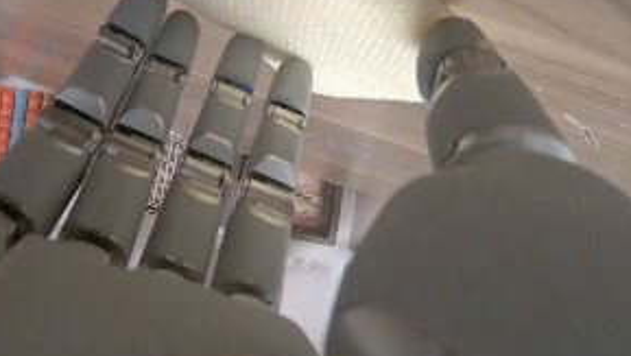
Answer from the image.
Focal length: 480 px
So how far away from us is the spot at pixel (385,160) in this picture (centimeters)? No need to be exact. It's about 40 centimeters away.
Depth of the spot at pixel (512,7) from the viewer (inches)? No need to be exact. Looks like 6 inches.
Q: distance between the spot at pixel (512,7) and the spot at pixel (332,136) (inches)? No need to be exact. About 9 inches.
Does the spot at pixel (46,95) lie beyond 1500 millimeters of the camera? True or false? false
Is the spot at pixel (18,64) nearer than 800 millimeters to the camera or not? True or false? true
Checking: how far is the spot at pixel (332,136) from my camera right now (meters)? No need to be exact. Roughly 0.37 meters.
